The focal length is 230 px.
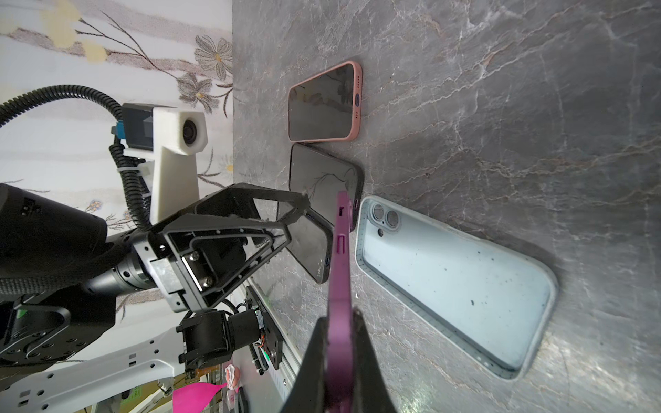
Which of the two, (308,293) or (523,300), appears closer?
(523,300)

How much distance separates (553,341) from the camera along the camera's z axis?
12.9 cm

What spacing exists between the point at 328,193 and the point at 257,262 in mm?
122

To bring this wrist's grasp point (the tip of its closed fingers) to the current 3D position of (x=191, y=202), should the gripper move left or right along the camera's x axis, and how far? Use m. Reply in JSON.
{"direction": "left", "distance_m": 0.130}

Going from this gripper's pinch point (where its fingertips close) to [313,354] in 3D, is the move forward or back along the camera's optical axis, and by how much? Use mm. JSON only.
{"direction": "back", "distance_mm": 21}

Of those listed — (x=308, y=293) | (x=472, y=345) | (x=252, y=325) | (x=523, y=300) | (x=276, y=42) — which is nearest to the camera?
(x=523, y=300)

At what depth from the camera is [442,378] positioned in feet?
0.602

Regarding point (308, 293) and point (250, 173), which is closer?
point (308, 293)

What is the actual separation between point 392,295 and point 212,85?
2.307 feet

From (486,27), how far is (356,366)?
0.188 m

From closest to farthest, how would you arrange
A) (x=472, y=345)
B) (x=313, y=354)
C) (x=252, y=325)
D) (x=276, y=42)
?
(x=313, y=354), (x=472, y=345), (x=276, y=42), (x=252, y=325)

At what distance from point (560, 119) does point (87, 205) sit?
2.725 feet

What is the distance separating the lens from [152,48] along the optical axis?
565 millimetres

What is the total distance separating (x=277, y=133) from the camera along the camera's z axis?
0.412 meters

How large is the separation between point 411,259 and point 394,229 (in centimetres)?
2.9

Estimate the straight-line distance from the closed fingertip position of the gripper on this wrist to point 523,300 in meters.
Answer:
0.119

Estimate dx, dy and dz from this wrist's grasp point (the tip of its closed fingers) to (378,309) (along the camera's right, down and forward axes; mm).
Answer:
(41, 55, 142)

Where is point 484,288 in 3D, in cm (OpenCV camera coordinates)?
(9.7, 5.6, 15.6)

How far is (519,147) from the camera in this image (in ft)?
0.450

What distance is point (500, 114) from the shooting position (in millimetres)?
144

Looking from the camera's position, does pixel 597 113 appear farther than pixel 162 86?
No

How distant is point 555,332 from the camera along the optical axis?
12.8 cm

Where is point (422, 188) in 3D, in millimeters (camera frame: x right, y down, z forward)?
(68, -8, 189)

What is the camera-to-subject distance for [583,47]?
114 mm

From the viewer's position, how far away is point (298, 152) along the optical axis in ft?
1.079

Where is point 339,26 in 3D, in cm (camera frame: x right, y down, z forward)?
(0.1, -18.0, 26.2)

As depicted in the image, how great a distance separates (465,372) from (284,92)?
394 mm
